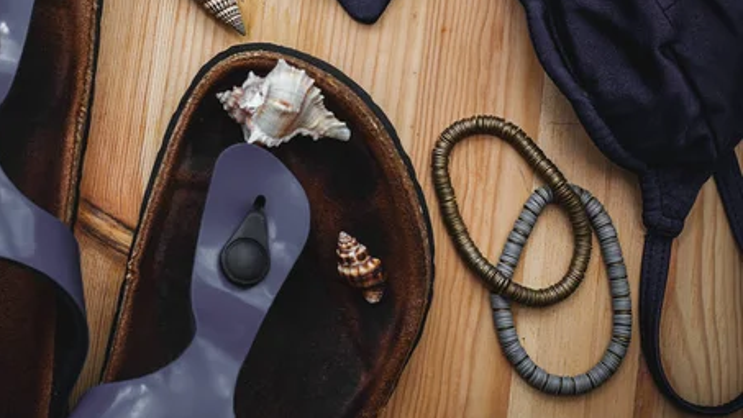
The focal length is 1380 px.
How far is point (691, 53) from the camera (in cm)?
45.5
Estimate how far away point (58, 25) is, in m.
0.465
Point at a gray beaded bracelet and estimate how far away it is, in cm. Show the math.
Location: (615, 295)
Endpoints: (566, 394), (573, 186)
Size in the image = sqrt((573 - 566)^2 + (394 - 186)^2) = 208 px
Actual size ≈ 7.1 cm
Distance from the camera = focal length * actual size / size in the image = 1380 * 7.1 / 208 = 47.1 cm
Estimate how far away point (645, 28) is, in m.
0.455
